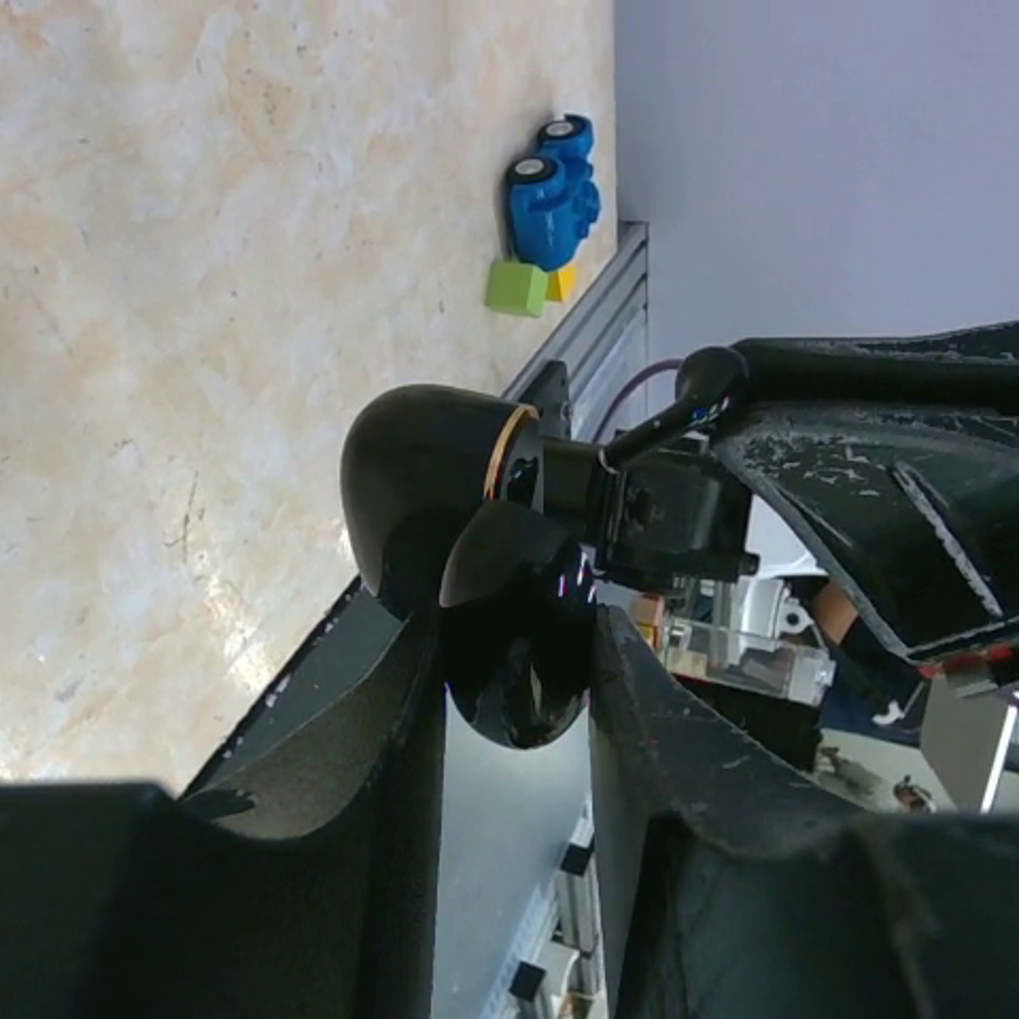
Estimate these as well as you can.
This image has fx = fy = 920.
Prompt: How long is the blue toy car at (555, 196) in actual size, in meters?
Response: 0.085 m

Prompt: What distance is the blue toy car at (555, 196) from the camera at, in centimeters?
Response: 50.5 cm

